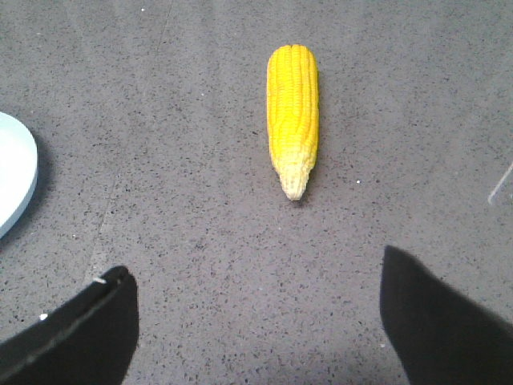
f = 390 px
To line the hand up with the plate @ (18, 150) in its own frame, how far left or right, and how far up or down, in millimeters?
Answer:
Left 223 mm / down 30 mm
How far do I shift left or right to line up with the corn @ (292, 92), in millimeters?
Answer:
Right 31 mm
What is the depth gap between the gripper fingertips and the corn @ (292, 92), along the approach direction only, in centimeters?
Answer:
26.9 cm
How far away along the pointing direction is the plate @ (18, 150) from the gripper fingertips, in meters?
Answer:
0.258 m
